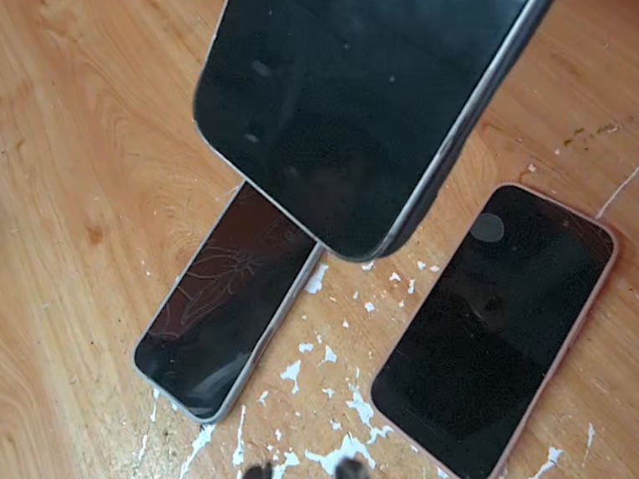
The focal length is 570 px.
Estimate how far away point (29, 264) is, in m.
0.422
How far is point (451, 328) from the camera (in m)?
0.308
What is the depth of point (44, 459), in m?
0.346
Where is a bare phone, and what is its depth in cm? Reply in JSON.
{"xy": [481, 348], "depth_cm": 29.9}
